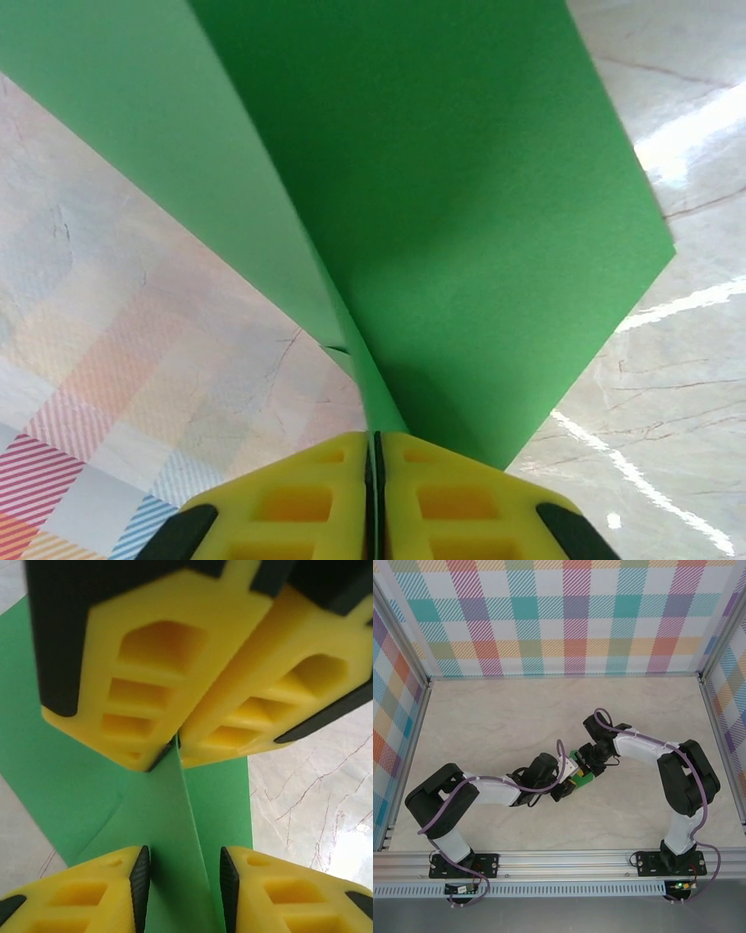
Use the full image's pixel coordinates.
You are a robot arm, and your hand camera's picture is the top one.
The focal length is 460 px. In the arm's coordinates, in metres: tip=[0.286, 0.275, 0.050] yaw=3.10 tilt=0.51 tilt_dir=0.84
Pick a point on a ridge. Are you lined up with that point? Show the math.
Ridge: pixel (305, 245)
Going straight down, the gripper lands at: (412, 344)
Gap right in the picture ≈ -0.027 m
Gap up in the picture ≈ 0.022 m
Picture right, in the arm's axes = (cos(yaw), sin(yaw)) = (cos(3.10), sin(3.10)) = (-0.999, 0.042)
Picture up, in the arm's axes = (-sin(yaw), cos(yaw)) = (-0.042, -0.999)
Move = gap right × picture right + gap up × picture up = -0.027 × (-0.999, 0.042) + 0.022 × (-0.042, -0.999) = (0.026, -0.023) m
Target = tip + move = (0.286, 0.275) + (0.026, -0.023) = (0.312, 0.252) m
Length of the move = √(0.026² + (-0.023)²) = 0.035 m
Lined up (within 0.02 m)? 0.035 ≥ 0.02, so no
